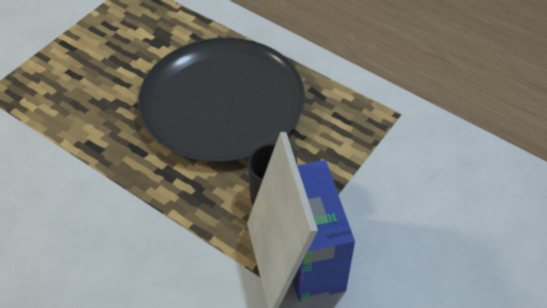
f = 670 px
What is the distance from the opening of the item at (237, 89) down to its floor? roughly 1.9 cm
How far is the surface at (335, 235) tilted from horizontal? roughly 0 deg
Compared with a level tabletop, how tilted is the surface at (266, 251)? roughly 76 deg
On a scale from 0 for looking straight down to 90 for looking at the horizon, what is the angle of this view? roughly 38 deg
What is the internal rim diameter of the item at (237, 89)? roughly 26.4 cm
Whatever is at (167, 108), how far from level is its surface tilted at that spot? roughly 0 deg
